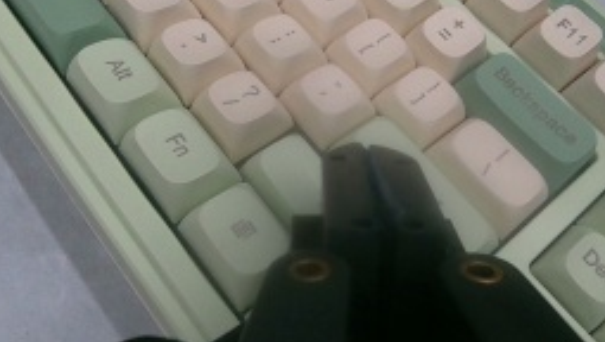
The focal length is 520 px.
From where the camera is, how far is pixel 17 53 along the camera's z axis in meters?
0.124

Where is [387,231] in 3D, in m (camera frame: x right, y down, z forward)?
(0.013, 0.009, 0.078)

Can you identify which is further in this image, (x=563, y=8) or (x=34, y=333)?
(x=563, y=8)

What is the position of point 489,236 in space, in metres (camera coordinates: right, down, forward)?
(0.041, 0.014, 0.111)

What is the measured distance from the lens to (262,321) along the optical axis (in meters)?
0.063

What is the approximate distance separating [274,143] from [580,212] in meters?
0.075

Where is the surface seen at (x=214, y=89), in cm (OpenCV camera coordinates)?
(-2.0, -1.8, 11.7)

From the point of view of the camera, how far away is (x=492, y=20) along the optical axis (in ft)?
0.467

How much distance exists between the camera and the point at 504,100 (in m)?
0.125

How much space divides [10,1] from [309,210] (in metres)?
0.095

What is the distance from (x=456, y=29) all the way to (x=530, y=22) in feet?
0.078

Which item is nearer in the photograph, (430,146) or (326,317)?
(326,317)

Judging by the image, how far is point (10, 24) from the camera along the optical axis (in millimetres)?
127

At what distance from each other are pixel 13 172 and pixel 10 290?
31 mm

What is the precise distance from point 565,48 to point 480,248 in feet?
0.208

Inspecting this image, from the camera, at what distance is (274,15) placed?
0.436ft

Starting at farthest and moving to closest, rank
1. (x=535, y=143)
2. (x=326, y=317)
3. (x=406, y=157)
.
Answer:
(x=535, y=143), (x=406, y=157), (x=326, y=317)

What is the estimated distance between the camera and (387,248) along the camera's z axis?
0.077 meters

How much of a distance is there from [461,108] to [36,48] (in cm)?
10.4

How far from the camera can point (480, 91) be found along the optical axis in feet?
0.415

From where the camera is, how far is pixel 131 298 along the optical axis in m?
0.122

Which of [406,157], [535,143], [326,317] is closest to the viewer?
[326,317]

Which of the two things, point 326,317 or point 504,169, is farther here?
point 504,169
